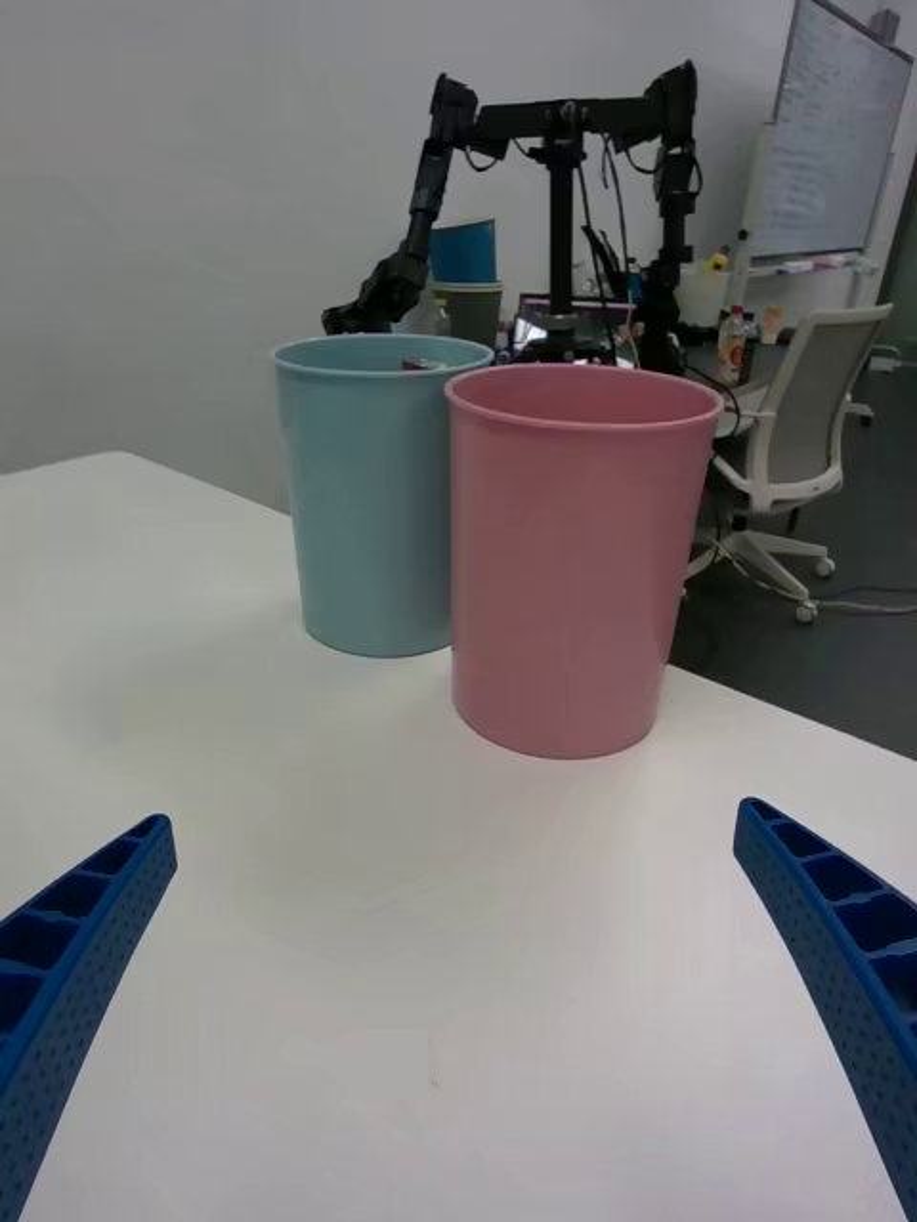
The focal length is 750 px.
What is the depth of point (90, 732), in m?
0.506
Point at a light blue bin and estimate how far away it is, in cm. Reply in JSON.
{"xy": [367, 461], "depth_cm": 51.4}
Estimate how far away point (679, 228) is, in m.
1.001
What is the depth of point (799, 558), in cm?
280.9
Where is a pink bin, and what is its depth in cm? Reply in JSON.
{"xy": [574, 524], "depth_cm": 40.6}
